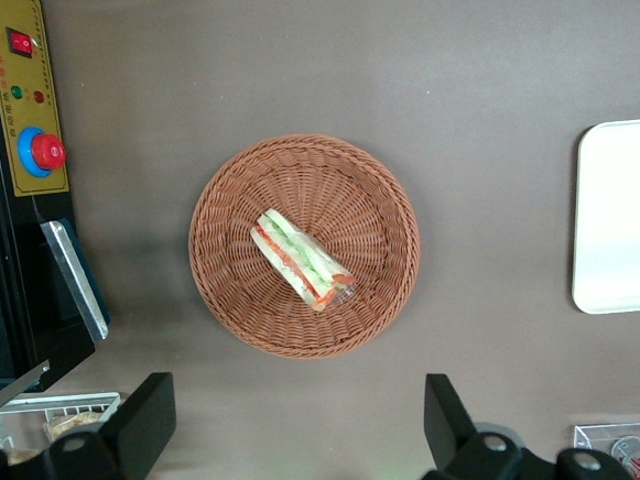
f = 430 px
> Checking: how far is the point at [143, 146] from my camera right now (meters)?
0.578 m
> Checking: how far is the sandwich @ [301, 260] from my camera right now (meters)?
0.504 m
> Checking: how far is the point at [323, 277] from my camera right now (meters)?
0.486 m
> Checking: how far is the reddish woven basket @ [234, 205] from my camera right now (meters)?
0.577 m
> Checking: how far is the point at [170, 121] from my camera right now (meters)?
0.569 m
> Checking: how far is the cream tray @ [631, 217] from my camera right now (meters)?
0.566 m
